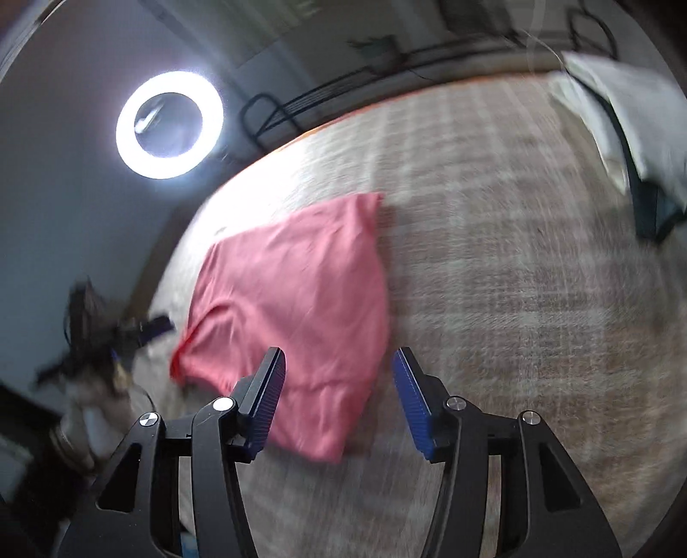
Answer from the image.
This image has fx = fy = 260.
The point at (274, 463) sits 16.3 cm from the camera.
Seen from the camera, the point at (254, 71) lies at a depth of 101.4 cm.
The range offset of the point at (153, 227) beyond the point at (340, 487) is 193.0 cm.
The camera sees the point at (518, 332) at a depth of 12.4 cm.
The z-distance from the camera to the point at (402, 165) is 24.1 cm.
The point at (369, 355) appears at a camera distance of 16.1 cm.
